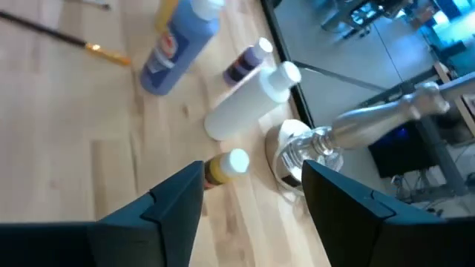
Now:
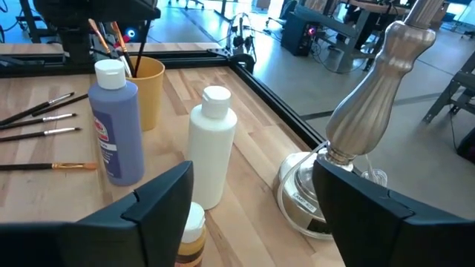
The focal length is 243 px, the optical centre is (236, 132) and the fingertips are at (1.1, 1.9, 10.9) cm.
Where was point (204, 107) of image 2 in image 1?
[274, 77]
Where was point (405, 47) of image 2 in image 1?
[428, 106]
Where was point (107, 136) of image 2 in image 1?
[172, 54]
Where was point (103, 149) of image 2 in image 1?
[156, 59]
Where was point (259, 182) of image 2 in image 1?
[257, 129]
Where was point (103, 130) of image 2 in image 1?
[171, 49]
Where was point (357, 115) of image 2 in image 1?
[363, 127]
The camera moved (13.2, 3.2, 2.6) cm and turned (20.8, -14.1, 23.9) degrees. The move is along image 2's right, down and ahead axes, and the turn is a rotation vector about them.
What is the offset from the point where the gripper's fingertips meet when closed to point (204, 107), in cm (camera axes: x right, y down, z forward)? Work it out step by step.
Match in image 1: (274, 77)
Lens distortion: small
Corrected for the turn = (274, 77) rotated by (-20.8, 14.1, -23.9) degrees = (327, 140)
Parallax in x = 327 − 204 = 123 px
Pixels from centre = 327 − 236 = 91 px
Depth = (focal length × move right − pixels from centre × move ahead) ÷ parallax = (243 × 13.2 − 91 × 2.6) ÷ 123 = (3207.6 − 236.6) ÷ 123 = 2971 ÷ 123 = 24.2 cm
Right of the camera = (x − centre x) × depth ÷ focal length = (204 − 236) × 24.2 ÷ 243 = -3.2 cm
Down from the camera = (y − centre y) × depth ÷ focal length = (107 − 132) × 24.2 ÷ 243 = -2.5 cm
From the fingertips = (right, down, depth) − fingertips = (-3.2, -2.5, 24.2) − (1.1, 1.9, 10.9) = (-4.3, -4.4, 13.3) cm
Would closing now pinch that exact spot? no
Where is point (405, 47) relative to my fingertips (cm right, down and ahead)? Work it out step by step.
Match in image 1: (428, 106)
Lens distortion: small
Corrected for the turn = (428, 106) rotated by (-20.8, 14.1, -23.9) degrees = (521, 90)
Parallax in x = 521 − 405 = 116 px
Pixels from centre = 521 − 236 = 285 px
Depth = (focal length × move right − pixels from centre × move ahead) ÷ parallax = (243 × 13.2 − 285 × 2.6) ÷ 116 = (3207.6 − 741) ÷ 116 = 2466.6 ÷ 116 = 21.3 cm
Right of the camera ≈ 15.0 cm
Down from the camera ≈ -7.6 cm
From the fingertips = (right, down, depth) − fingertips = (15.0, -7.6, 21.3) − (1.1, 1.9, 10.9) = (13.9, -9.5, 10.4) cm
Would closing now pinch that exact spot? no
